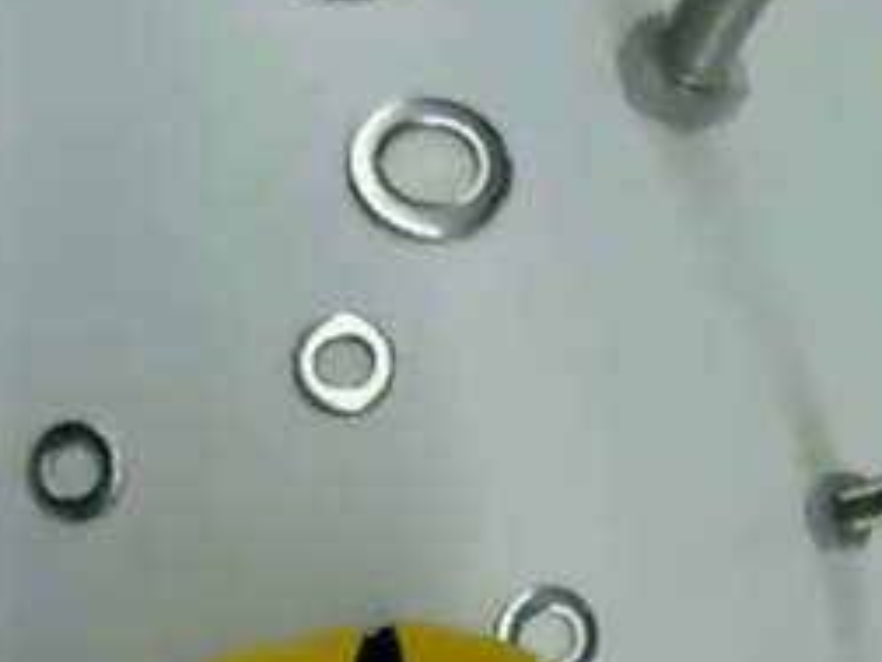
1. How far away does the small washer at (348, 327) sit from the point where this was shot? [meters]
Around 0.14 m
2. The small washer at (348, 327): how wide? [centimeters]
Around 2 cm
